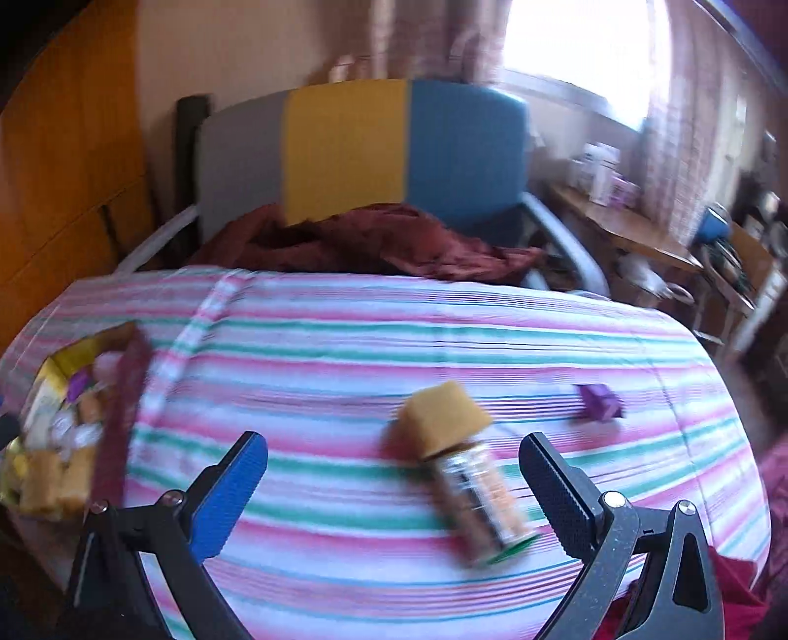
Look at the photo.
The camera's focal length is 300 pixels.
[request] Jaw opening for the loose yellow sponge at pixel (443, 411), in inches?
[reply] 2.8
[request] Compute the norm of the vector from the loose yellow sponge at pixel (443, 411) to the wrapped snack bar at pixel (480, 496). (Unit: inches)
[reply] 3.1
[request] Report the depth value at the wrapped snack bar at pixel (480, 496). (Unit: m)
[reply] 0.208
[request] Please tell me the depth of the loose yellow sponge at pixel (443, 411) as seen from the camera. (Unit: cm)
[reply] 25.1
